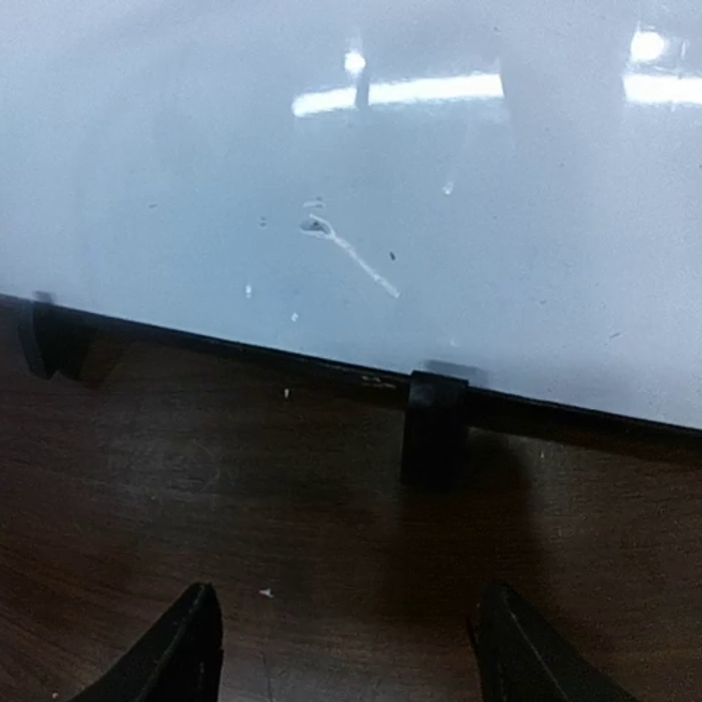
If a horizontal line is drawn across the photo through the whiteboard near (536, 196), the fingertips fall below it.
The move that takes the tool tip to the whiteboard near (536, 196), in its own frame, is 4 centimetres to the right, 8 centimetres up and 3 centimetres forward.
